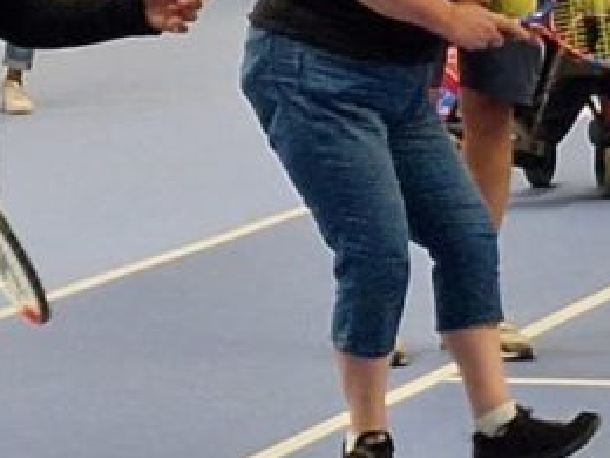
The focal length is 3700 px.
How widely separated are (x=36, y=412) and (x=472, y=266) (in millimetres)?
1190

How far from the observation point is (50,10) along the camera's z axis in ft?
16.9

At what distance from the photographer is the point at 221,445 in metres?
6.72

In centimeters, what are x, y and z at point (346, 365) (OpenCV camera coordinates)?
(7, 23, 618)

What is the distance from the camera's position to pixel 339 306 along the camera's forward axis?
6.17 m

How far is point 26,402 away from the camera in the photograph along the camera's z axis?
7152 mm

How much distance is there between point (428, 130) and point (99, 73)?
7457mm

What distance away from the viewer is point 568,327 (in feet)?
25.9

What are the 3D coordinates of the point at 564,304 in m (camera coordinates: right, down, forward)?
(0.57, 0.17, 8.20)

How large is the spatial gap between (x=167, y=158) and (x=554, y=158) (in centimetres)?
155

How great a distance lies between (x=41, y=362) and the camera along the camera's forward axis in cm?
759

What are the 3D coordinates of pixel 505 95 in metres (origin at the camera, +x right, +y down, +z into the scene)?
(0.38, -0.26, 7.07)

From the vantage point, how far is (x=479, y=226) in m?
6.24

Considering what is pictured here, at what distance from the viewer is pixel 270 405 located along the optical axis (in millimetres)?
7065

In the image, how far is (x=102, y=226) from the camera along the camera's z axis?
31.7 ft
